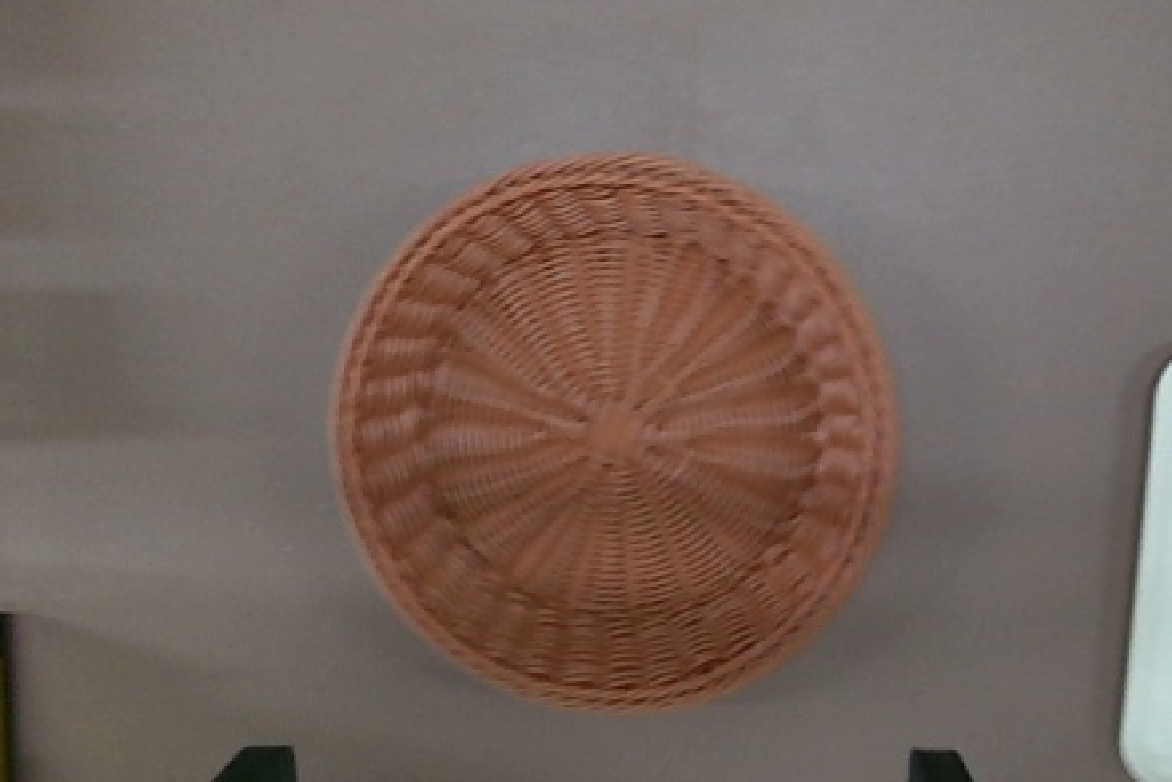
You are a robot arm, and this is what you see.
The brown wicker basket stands fifty-nine millimetres high.
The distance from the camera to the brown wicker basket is five hundred seventy-eight millimetres.
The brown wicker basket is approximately two hundred eighty-eight millimetres in width.
